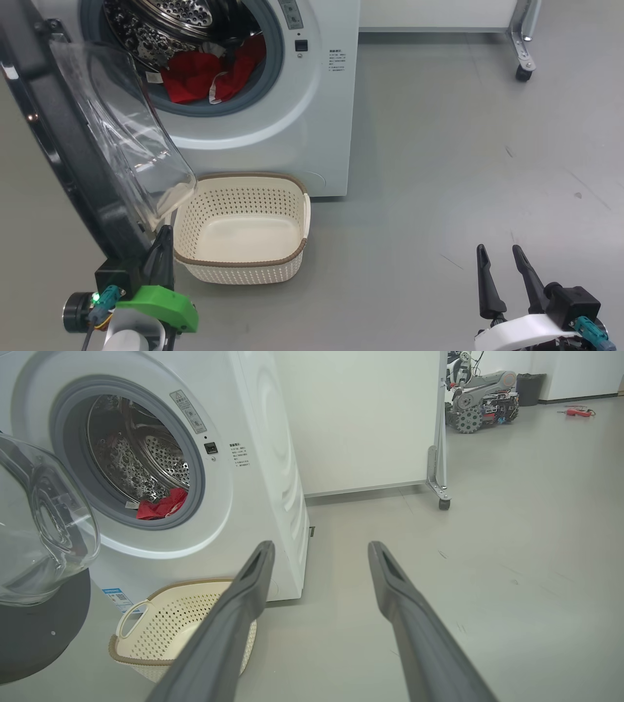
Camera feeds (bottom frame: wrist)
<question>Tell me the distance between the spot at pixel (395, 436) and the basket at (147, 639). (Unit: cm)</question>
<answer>112.3 cm</answer>
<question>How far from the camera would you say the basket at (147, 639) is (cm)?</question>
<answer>58.7 cm</answer>
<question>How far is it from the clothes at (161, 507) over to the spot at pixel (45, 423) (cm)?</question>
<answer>27.4 cm</answer>
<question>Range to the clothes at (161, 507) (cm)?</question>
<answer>63.9 cm</answer>
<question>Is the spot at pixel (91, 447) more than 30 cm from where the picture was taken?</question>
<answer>Yes</answer>
